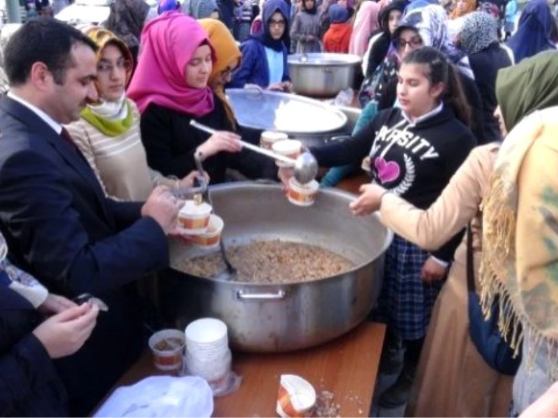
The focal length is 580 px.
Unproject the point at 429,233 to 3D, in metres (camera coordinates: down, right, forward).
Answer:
(0.07, 0.40, 1.54)

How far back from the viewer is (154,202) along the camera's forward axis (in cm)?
138

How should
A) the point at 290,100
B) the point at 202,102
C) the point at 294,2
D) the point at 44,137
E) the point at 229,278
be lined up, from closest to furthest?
the point at 44,137, the point at 229,278, the point at 202,102, the point at 290,100, the point at 294,2

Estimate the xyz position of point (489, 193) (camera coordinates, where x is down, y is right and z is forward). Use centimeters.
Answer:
(-4, 48, 133)

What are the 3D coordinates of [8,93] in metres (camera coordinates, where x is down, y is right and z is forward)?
(-0.26, -0.61, 1.31)

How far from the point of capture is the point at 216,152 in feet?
6.17

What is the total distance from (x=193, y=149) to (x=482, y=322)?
3.64ft

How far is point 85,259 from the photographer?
1.22m

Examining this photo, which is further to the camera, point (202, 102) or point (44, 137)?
point (202, 102)

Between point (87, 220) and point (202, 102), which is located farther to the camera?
point (202, 102)

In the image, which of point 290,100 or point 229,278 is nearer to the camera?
point 229,278

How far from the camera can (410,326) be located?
2.17 m

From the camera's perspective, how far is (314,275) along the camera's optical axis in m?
1.81

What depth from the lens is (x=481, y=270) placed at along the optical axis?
1.43 metres

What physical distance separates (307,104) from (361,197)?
1.25 m

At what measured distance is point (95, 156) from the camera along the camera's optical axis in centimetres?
167

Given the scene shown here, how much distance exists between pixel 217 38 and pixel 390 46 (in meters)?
1.47

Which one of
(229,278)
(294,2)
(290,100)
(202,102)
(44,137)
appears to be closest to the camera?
(44,137)

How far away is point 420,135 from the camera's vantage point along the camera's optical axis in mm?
2048

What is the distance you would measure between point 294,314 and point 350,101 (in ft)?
7.51

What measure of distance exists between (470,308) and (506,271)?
31 cm

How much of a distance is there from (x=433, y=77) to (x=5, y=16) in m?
7.01

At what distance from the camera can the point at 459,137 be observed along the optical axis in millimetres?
2022
